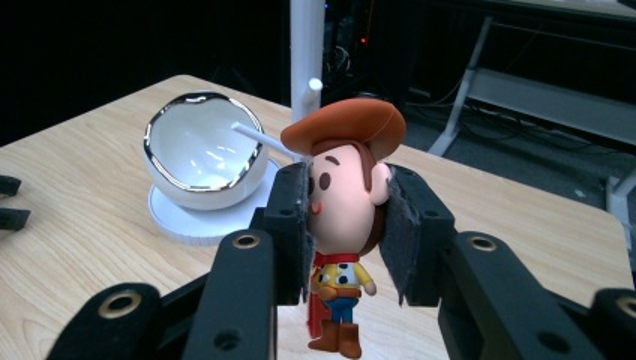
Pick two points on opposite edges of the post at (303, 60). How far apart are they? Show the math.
Actual size ~ 1.9 cm
Edge pixels: (291, 60), (321, 60)
Size in the image = 321 - 291 = 30 px
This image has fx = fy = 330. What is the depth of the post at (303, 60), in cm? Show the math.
Depth = focal length * actual size / size in the image = 330 * 1.9 / 30 = 20.9 cm
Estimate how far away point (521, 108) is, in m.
1.466
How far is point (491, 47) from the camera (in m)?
1.597
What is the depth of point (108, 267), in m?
0.333
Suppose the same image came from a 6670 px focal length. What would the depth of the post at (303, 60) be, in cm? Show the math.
Depth = focal length * actual size / size in the image = 6670 * 1.9 / 30 = 422.4 cm
